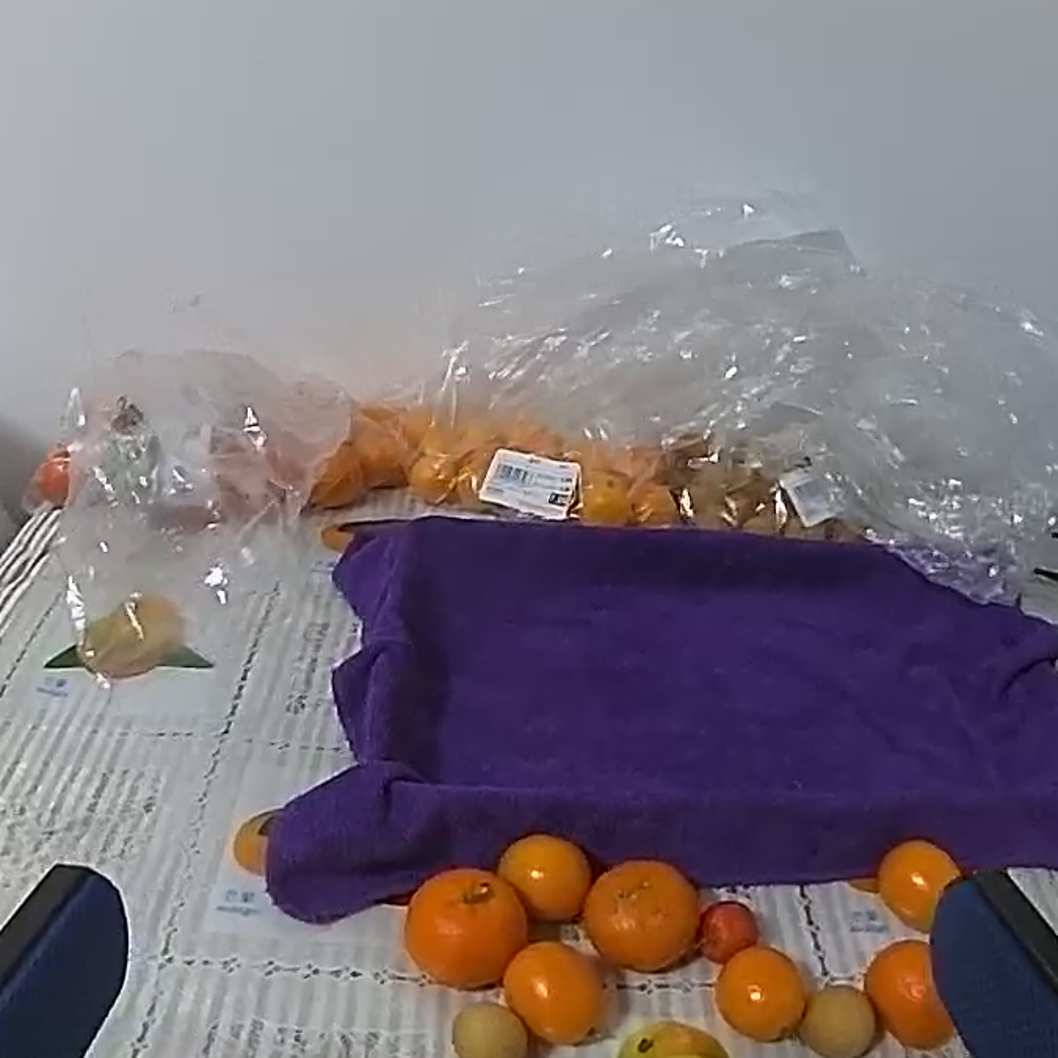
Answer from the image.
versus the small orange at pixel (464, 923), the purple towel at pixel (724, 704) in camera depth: farther
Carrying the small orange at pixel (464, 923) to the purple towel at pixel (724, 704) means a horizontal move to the right in the frame.
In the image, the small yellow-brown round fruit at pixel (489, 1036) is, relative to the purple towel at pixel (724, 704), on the left.
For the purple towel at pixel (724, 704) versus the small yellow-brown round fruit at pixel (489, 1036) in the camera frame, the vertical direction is up.
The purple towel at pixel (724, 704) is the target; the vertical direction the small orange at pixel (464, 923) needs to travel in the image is up.
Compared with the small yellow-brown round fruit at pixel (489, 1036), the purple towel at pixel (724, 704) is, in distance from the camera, farther.
